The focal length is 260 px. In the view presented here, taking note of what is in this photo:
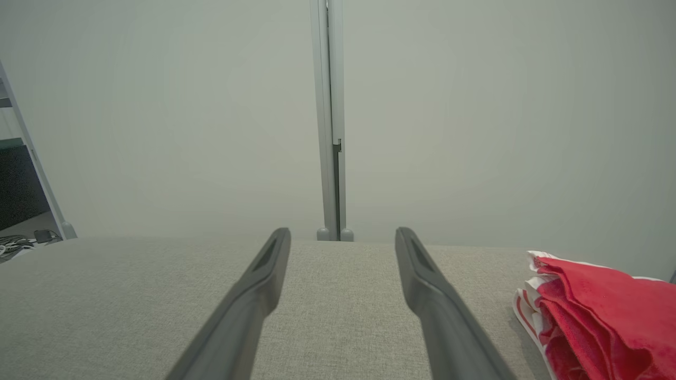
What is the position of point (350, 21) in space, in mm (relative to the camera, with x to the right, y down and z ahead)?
(30, -446, 604)

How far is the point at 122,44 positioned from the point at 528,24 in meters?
1.024

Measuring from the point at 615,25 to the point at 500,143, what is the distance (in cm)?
33.4

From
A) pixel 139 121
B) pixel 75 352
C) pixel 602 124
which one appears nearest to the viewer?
pixel 75 352

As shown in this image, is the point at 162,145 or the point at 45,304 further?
the point at 162,145

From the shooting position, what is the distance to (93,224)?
925 millimetres

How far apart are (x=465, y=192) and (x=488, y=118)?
192mm

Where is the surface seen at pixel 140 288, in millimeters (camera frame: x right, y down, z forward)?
(-266, 104, 346)

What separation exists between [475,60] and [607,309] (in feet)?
1.977

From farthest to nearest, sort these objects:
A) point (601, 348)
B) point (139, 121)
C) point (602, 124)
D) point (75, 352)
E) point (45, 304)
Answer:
point (139, 121) > point (602, 124) > point (45, 304) > point (75, 352) > point (601, 348)

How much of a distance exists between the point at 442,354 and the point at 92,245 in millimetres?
709

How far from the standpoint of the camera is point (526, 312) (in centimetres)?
26.1

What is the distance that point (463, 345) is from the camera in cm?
6.3

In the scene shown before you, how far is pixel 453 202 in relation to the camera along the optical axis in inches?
28.29

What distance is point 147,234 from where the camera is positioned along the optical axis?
2.970ft

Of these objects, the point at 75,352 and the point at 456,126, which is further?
the point at 456,126

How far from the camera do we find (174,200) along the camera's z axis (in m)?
0.842

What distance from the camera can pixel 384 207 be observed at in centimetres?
75.4

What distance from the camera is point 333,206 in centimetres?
78.0

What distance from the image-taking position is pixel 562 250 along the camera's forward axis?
28.19 inches

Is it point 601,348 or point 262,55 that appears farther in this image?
point 262,55

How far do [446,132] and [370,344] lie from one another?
1.914 ft

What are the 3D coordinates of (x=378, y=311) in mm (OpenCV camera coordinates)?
(45, 110, 284)
